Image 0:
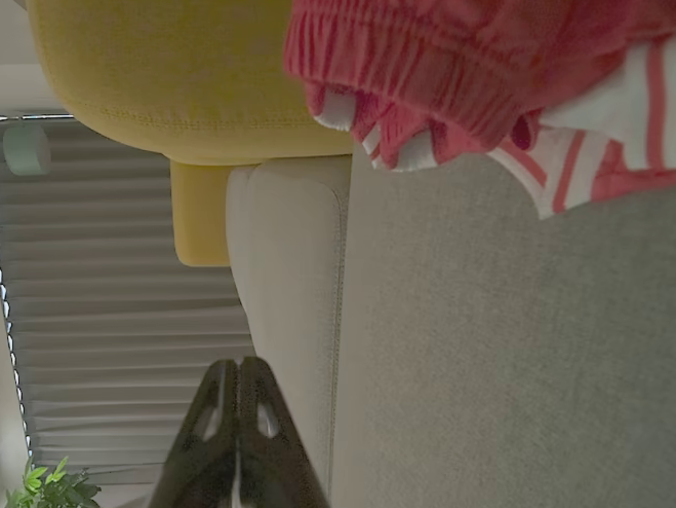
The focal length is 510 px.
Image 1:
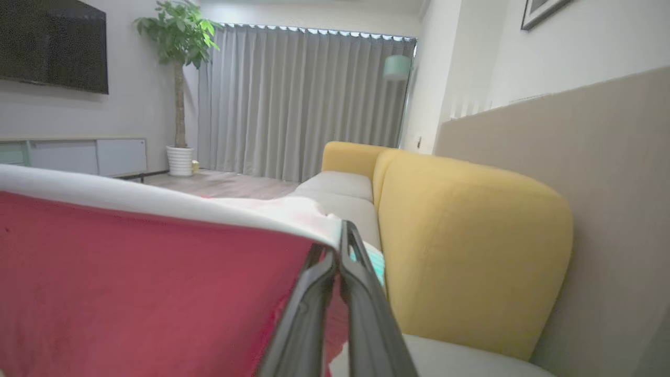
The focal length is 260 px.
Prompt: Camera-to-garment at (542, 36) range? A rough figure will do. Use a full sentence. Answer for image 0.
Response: In camera coordinates, the garment at (542, 36) has a depth of 12 cm.

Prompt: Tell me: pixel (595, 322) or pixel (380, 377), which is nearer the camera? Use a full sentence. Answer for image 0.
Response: Weighing pixel (595, 322) against pixel (380, 377) for camera distance, the nearer is pixel (595, 322).

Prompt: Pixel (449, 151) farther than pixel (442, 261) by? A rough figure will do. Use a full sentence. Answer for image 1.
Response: The front-to-back separation from pixel (442, 261) back to pixel (449, 151) is 93 cm.

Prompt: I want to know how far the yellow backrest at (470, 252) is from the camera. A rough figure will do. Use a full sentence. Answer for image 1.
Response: The depth at the yellow backrest at (470, 252) is 50 cm.

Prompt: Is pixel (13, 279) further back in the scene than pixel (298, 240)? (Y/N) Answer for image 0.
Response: Y

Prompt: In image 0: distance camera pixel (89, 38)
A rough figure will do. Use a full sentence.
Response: The picture puts pixel (89, 38) at a depth of 48 cm.

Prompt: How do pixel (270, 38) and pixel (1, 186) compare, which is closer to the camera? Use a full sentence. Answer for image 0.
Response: When pixel (270, 38) and pixel (1, 186) are compared by distance to the camera, the closer is pixel (270, 38).

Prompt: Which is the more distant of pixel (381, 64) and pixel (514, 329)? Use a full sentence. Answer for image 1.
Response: Looking at pixel (381, 64) and pixel (514, 329), the one further back is pixel (381, 64).

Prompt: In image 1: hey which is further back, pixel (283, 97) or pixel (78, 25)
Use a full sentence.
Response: Of pixel (283, 97) and pixel (78, 25), the one sitting further away is pixel (283, 97).

